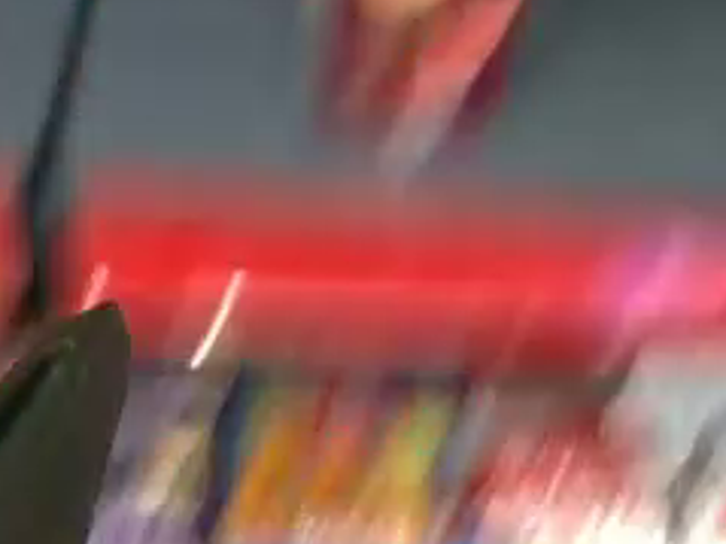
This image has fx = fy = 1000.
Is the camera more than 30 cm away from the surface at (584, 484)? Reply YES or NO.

YES

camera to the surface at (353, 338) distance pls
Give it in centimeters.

32.6 cm

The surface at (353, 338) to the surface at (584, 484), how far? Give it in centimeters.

42.8 cm

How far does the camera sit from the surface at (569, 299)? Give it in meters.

0.326 m

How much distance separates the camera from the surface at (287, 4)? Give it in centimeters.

41.2 cm

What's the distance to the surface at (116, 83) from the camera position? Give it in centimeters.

36.4 cm

